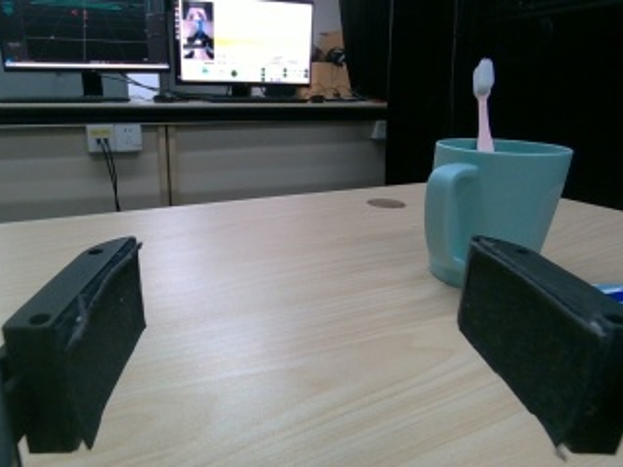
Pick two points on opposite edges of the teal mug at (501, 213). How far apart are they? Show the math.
Actual size ~ 8.7 cm
Endpoints: (425, 210), (551, 215)
Apparent size = sqrt((551 - 425)**2 + (215 - 210)**2) = 126 px
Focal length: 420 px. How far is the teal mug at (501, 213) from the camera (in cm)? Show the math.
Depth = focal length * actual size / apparent size = 420 * 8.7 / 126 = 29.0 cm
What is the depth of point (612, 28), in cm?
85.4
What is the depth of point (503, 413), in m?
0.188
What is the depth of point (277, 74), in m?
1.780
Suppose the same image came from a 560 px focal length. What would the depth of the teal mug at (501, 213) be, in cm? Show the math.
Depth = focal length * actual size / apparent size = 560 * 8.7 / 126 = 38.7 cm
